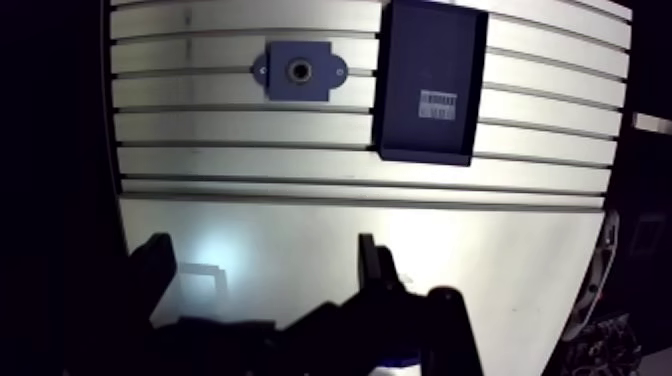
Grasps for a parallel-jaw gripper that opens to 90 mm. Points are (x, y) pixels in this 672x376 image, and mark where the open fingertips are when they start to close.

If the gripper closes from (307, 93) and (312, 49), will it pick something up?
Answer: No

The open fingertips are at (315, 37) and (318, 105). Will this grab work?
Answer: Yes

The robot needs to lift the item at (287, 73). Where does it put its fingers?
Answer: [[309, 106], [310, 36]]

